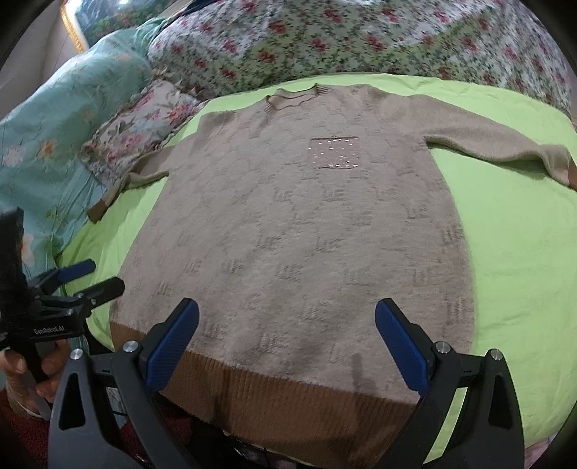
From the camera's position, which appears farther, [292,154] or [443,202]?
[292,154]

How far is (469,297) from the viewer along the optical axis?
0.13m

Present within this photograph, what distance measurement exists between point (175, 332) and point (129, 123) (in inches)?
28.12

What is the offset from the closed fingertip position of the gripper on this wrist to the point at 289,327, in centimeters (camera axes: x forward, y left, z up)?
(6.2, -0.2, -4.5)

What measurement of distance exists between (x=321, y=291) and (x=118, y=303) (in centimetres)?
31.6

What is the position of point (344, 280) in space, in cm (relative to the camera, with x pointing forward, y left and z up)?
(19.7, -5.4, -3.9)

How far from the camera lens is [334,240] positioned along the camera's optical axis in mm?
227

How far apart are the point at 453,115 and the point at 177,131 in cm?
71.1

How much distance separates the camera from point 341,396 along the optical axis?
13.8cm

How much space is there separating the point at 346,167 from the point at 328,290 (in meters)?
0.18

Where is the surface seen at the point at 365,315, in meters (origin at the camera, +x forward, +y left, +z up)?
(0.172, -0.068, -0.065)

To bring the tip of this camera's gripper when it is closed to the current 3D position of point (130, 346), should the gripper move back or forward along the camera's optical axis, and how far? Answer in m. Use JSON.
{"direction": "back", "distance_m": 0.066}

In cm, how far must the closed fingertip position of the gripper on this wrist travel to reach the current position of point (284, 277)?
9.1

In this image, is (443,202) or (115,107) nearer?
(443,202)

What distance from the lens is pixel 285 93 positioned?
1.451 ft

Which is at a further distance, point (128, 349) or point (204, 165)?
point (204, 165)

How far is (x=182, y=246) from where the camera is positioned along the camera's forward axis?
0.29 metres

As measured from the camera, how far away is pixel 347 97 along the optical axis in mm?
368

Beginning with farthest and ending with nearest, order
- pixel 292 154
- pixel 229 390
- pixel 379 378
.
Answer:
pixel 292 154, pixel 229 390, pixel 379 378

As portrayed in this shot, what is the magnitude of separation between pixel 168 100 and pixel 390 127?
0.64 meters

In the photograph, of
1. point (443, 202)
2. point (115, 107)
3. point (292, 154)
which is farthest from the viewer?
point (115, 107)

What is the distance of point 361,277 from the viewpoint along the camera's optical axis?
193 mm

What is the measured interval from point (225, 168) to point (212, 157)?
70 millimetres

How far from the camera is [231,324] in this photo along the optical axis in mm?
210

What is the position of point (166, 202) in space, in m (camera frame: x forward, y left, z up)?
(0.376, 0.227, 0.069)

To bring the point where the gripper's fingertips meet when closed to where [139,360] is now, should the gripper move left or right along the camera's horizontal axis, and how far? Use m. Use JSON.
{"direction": "left", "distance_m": 0.054}

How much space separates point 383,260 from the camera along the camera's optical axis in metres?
0.19
